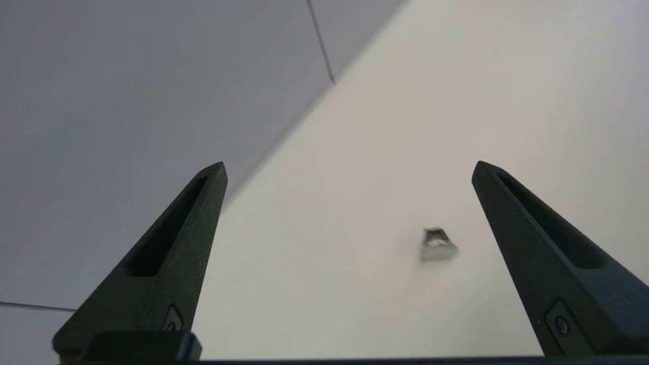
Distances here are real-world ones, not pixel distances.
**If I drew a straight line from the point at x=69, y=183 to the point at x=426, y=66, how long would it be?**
It comes to 42.8cm.

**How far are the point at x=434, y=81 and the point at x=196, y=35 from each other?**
Somewhere around 30.0cm.

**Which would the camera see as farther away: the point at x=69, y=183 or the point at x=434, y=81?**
Probably the point at x=434, y=81.

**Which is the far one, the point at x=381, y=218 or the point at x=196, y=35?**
The point at x=381, y=218 is further.

